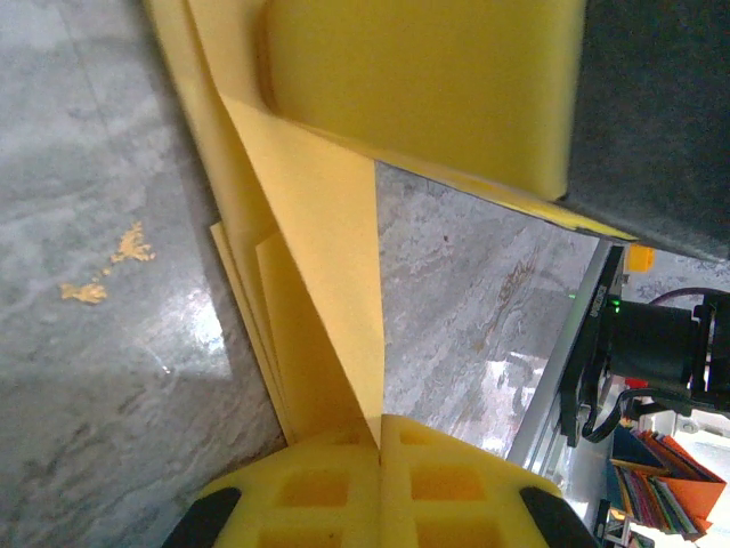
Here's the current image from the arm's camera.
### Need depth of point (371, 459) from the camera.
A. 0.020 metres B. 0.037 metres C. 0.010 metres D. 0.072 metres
D. 0.072 metres

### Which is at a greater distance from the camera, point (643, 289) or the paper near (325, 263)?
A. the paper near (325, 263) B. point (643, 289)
B. point (643, 289)

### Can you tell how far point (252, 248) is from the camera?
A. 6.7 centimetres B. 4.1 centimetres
A. 6.7 centimetres

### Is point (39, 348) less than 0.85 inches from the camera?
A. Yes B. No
B. No

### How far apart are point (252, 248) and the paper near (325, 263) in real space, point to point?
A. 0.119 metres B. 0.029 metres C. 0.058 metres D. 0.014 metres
D. 0.014 metres

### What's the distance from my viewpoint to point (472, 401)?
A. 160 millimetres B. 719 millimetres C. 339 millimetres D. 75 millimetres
A. 160 millimetres

